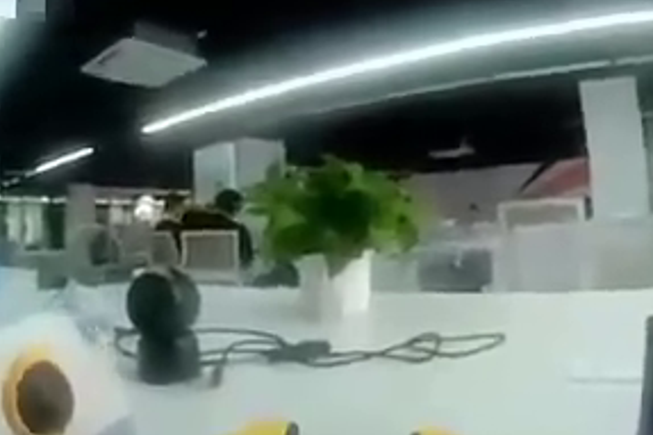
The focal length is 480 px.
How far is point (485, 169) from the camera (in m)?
4.912
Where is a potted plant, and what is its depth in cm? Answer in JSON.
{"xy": [333, 212], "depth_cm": 85.2}
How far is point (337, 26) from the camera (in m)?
3.575
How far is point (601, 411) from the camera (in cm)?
35.9
